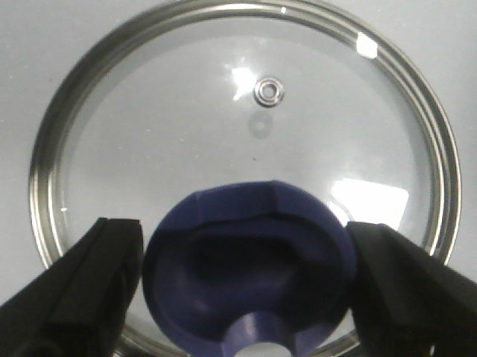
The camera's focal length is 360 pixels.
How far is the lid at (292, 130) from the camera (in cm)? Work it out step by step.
Actual size: about 16.7 cm
Edges: (39, 133), (449, 129)
Size in the image = sqrt((449 - 39)^2 + (133 - 129)^2) = 410 px
Distance from the camera = focal length * actual size / size in the image = 360 * 16.7 / 410 = 14.7 cm
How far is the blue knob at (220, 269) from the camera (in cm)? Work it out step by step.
Actual size: about 5.4 cm
Edges: (143, 270), (355, 268)
Size in the image = sqrt((355 - 143)^2 + (270 - 268)^2) = 212 px
Distance from the camera = focal length * actual size / size in the image = 360 * 5.4 / 212 = 9.2 cm
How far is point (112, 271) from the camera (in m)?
0.082
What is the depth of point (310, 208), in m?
0.092
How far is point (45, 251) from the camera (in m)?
0.156
